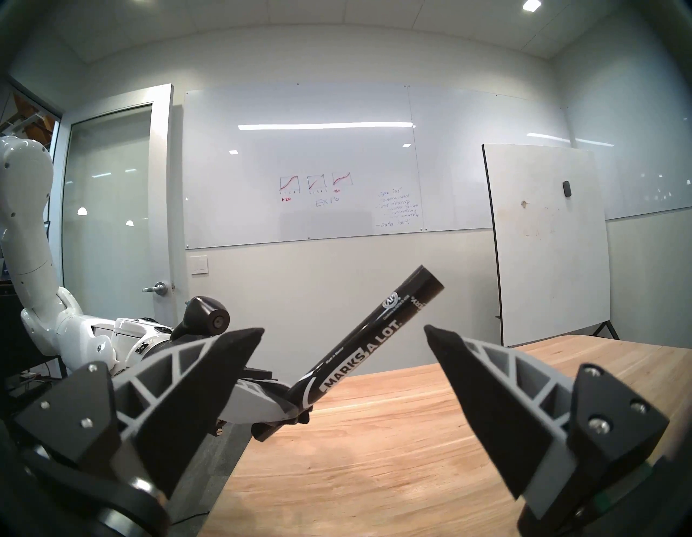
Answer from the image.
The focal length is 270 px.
What's the range from the camera to the surface at (556,157)? Use m. Tell me briefly.
Around 1.80 metres.

Is the camera closer to the surface at (236,480) than to the surface at (180,179)?
Yes

What is the depth value of the surface at (366,331)? Use m. Tell me briefly.
Around 0.15 metres.

